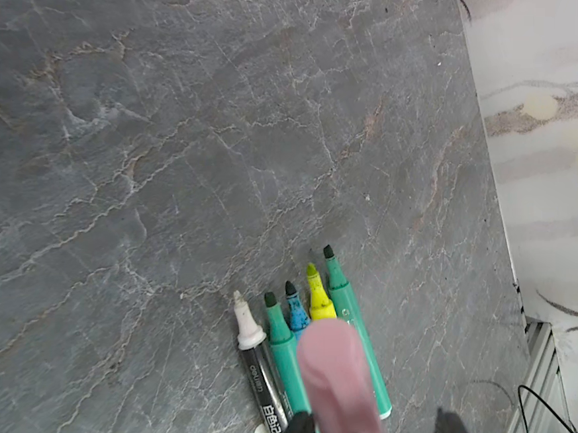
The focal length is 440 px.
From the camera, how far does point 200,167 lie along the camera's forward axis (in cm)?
23.9

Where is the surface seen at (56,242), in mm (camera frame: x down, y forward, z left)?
(8, 194, 86)

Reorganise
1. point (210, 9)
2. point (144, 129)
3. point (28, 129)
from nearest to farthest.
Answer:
point (28, 129), point (144, 129), point (210, 9)

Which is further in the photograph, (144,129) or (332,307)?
(332,307)

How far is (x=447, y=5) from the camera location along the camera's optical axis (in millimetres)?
472

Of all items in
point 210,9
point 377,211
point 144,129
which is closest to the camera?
point 144,129

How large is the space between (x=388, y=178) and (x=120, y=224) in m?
0.217

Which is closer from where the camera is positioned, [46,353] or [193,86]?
[46,353]

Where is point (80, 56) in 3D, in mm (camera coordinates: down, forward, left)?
(-64, 203, 84)

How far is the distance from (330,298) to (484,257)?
0.279 meters

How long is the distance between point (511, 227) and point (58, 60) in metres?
0.616

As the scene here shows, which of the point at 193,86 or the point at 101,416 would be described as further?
the point at 193,86

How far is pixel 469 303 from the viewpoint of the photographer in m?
0.447

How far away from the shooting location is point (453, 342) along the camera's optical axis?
1.367 ft

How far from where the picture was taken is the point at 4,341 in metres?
0.183

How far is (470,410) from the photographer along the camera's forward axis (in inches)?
16.94

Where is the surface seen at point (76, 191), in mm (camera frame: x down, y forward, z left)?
(-11, 200, 82)

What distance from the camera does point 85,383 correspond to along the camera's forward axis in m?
0.199

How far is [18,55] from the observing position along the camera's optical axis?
18.8 cm

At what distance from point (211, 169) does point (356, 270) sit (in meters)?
0.133

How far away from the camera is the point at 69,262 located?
7.75 inches

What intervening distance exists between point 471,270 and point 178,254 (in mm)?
339

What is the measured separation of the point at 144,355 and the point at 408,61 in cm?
31.6
